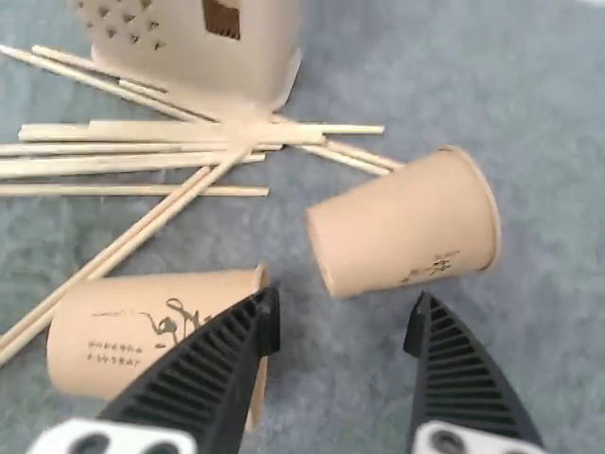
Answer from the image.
> Can you tell how far point <448, 77> is from the camera, in inches?
Around 13.3 inches.
> Can you tell how far point <235, 46> is from the camera, in inches?
Around 10.1 inches.
> Can you tell how far point <421, 17> is from the camera, in inches?
Around 14.4 inches.
> Can you tell how far point <542, 128> is from the camera, in inches?
Around 12.8 inches.
> Can you tell how far point <174, 379> is from the camera, in inches?
Around 3.5 inches.
> Can you tell how far point <96, 165> is from the camera, in inches?
Around 10.4 inches.
